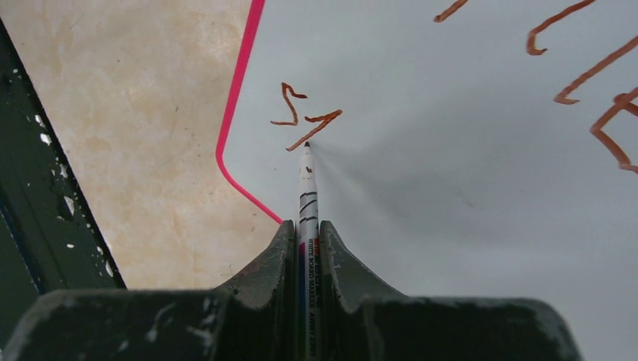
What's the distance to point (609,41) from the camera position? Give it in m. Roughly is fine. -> That's 0.10 metres.
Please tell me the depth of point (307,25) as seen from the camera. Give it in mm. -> The camera is 143 millimetres from point (307,25).
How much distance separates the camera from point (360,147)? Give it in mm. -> Looks like 169 millimetres.
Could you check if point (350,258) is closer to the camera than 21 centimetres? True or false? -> True
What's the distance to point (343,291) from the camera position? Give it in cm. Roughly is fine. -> Looks like 7 centimetres.
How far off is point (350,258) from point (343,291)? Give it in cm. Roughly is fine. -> Roughly 3 centimetres in a straight line.
